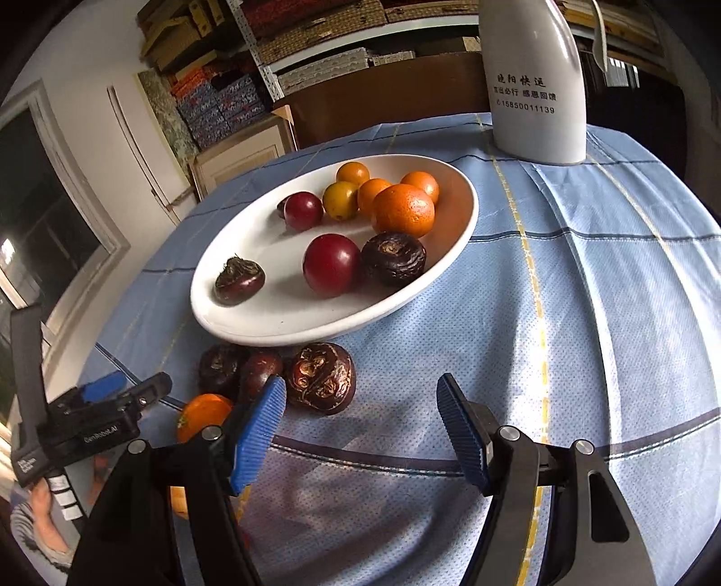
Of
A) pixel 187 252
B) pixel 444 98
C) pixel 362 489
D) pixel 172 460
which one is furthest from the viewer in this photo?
pixel 444 98

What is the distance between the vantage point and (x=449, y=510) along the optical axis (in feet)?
0.31

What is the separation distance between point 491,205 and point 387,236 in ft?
0.41

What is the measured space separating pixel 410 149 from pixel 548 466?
1.390 ft

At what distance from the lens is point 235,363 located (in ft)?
0.55

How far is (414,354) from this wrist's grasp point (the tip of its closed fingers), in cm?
4.1

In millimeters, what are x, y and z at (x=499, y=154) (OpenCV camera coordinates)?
(183, -204, 297)

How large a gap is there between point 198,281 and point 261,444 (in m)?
0.19

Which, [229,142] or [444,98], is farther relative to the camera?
[229,142]

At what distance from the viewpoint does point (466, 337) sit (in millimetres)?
152

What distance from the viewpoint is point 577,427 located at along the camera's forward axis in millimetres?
97

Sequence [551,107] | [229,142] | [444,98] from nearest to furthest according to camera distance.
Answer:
[551,107] < [444,98] < [229,142]

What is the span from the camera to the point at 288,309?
19.8 cm

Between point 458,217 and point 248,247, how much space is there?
0.711ft

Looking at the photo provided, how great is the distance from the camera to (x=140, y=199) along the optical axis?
96.3 cm

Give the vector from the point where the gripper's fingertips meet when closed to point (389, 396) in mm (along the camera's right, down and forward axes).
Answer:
(13, 12, 16)

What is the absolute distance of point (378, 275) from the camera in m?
0.17

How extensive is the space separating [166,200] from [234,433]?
1.55 meters

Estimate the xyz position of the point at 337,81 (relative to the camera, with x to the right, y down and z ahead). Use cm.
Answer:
(-10.2, -91.2, 84.8)

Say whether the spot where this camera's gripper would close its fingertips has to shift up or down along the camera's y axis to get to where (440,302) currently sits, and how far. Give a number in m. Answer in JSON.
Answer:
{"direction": "up", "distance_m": 0.040}

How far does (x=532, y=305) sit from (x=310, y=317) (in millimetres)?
145

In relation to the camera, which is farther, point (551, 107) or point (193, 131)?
point (193, 131)

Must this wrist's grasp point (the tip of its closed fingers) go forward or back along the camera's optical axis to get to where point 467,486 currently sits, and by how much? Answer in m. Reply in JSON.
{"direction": "back", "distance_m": 0.030}

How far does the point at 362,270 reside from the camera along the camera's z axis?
0.18m

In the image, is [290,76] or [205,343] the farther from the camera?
[290,76]

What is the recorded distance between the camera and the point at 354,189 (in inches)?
9.55

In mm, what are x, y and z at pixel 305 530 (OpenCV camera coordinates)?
(-29, 113, 104)
